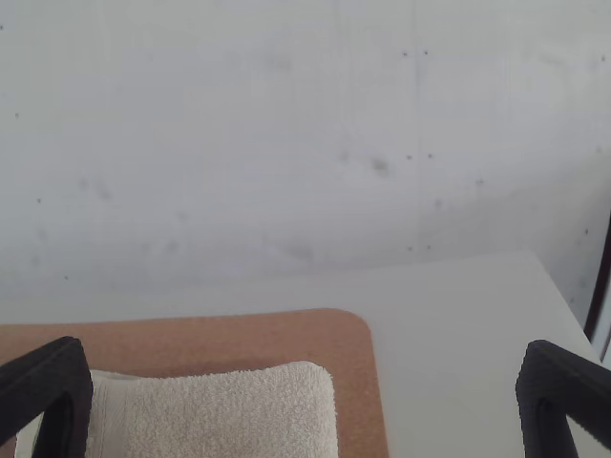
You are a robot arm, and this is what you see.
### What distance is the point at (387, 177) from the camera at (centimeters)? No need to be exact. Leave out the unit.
77

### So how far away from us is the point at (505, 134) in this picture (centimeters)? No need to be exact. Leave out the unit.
74

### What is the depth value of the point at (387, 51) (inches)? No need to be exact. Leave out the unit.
26

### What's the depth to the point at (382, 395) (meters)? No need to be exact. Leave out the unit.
0.36

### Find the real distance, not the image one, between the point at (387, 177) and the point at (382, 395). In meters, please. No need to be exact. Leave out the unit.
0.46

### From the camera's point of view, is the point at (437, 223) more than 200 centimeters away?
Nope

